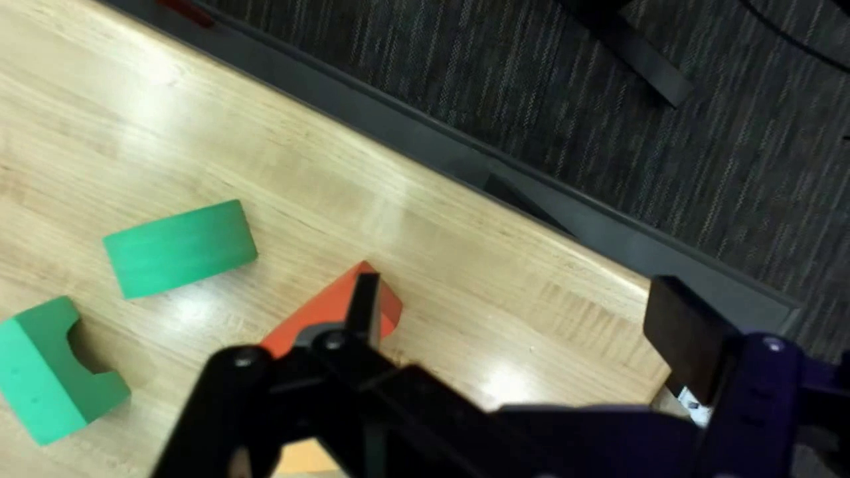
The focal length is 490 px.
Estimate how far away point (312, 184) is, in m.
0.28
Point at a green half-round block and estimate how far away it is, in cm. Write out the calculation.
Position in the image: (178, 249)
Opposite edges: (170, 217), (191, 282)
Size in pixels = sqrt((191 - 170)^2 + (282 - 217)^2) = 68 px
Actual size ≈ 3.5 cm
Distance from the camera = focal length * actual size / size in pixels = 490 * 3.5 / 68 = 25.2 cm
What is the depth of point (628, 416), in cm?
9.3
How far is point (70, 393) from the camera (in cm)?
28.1
